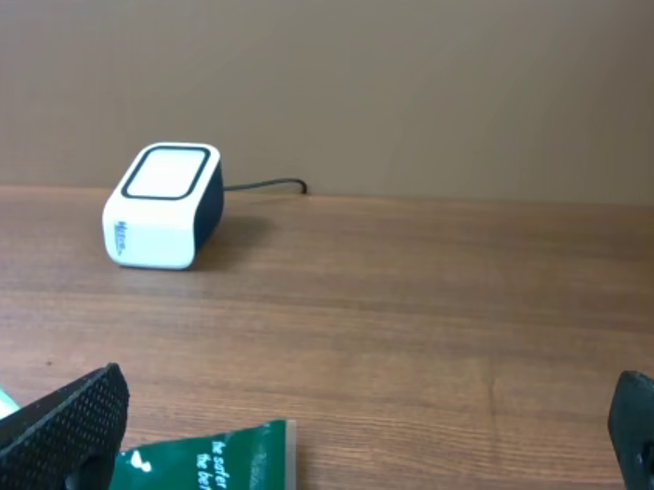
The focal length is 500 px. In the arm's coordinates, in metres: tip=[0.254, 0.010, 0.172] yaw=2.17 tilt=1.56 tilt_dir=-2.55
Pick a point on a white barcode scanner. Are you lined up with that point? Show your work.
White barcode scanner: pixel (161, 216)
Where the gripper would land, going straight down: below the image
Offset right in the image: about -0.187 m
Offset up in the image: about 0.337 m
Image right, in the arm's axes = (cos(yaw), sin(yaw)) = (cos(2.17), sin(2.17)) = (-0.564, 0.826)
Image up, in the arm's axes = (-sin(yaw), cos(yaw)) = (-0.826, -0.564)
Move = offset right * image right + offset up * image up = -0.187 * (-0.564, 0.826) + 0.337 * (-0.826, -0.564) = (-0.173, -0.345) m
Target = tip + move = (0.254, 0.010) + (-0.173, -0.345) = (0.081, -0.335) m
Distance to move = sqrt((-0.173)^2 + (-0.345)^2) = 0.386 m
Lined up (within 0.02 m)? 0.386 >= 0.02, so no
